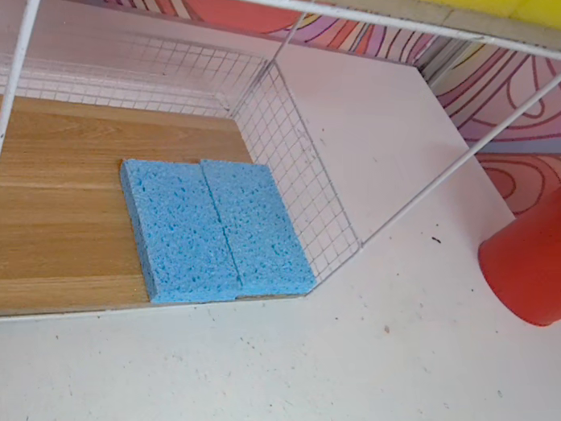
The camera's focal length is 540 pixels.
### Depth estimate for point <229, 286>, please.
Roughly 0.424 metres.

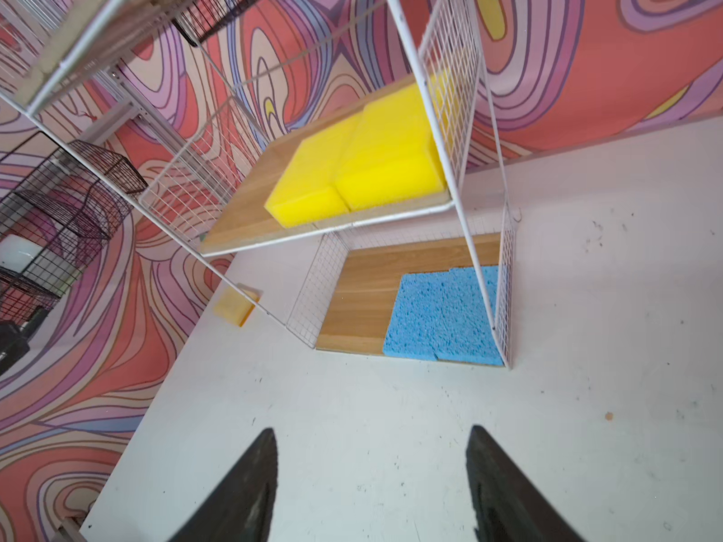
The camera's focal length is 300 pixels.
### Depth estimate for point <84, 178>, please.
Roughly 0.624 metres.

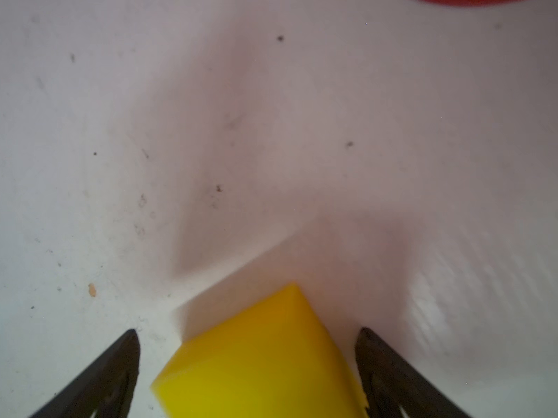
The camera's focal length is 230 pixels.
### Depth estimate for point <384, 244>, please.
Roughly 0.096 metres.

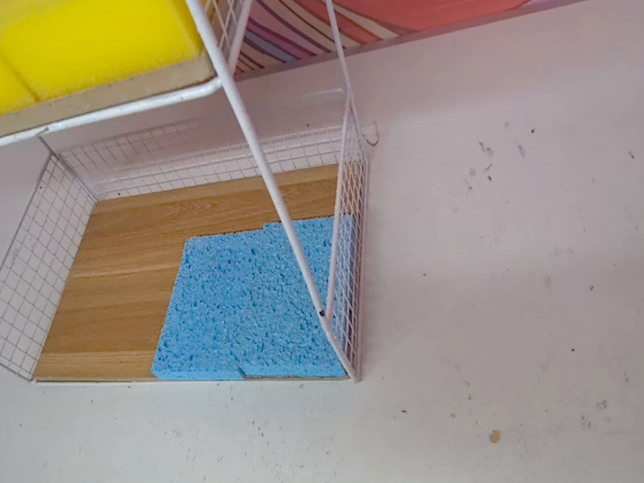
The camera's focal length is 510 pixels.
### Depth estimate for point <134, 406>, please.
Roughly 0.396 metres.

